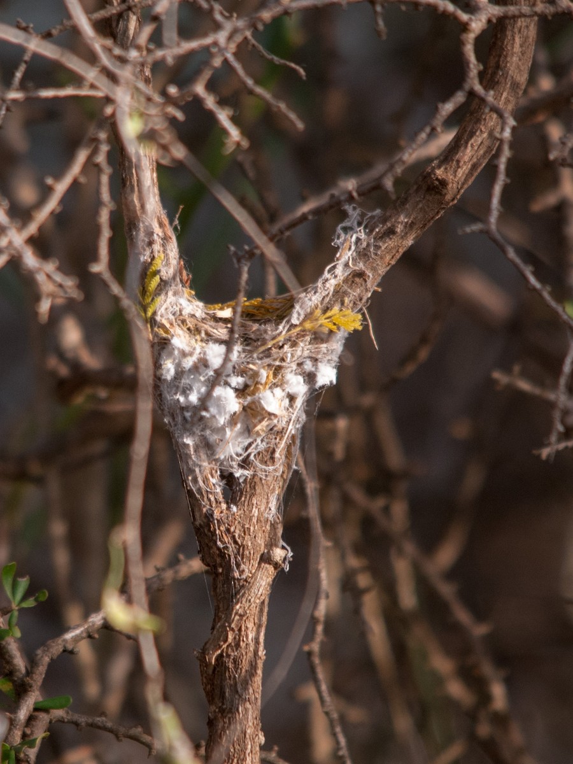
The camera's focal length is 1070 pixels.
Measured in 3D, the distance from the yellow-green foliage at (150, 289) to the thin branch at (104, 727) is 13.6 cm.
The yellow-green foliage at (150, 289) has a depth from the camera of 33.1 cm.
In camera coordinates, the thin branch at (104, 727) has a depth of 33.2 cm.
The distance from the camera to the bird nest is 33.7 cm.
